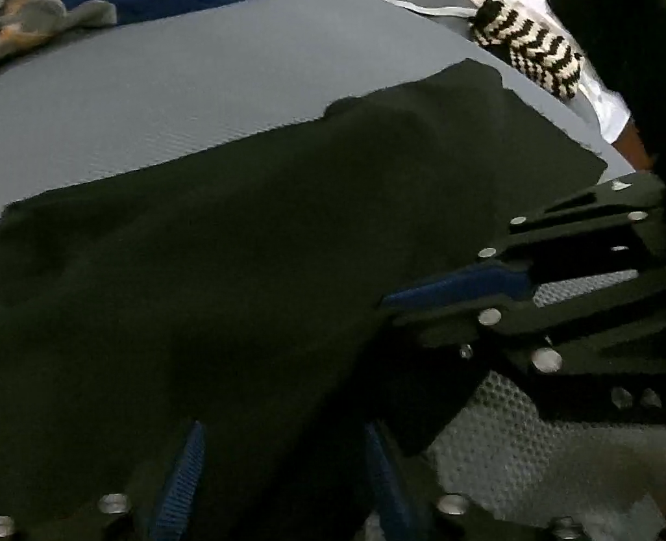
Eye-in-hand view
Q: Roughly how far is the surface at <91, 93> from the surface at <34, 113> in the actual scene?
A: approximately 2.2 inches
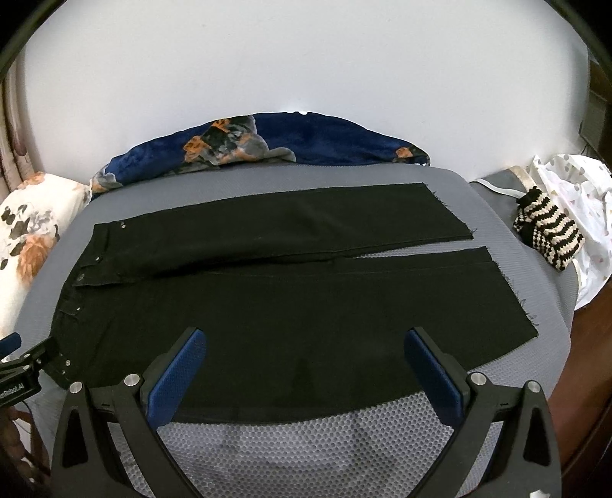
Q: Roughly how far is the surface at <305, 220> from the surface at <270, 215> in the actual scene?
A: approximately 2.4 inches
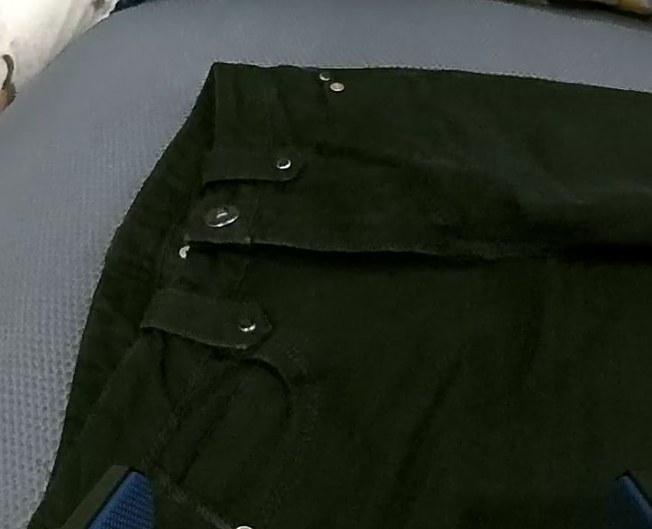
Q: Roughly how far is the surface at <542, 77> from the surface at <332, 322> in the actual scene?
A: approximately 11.2 inches
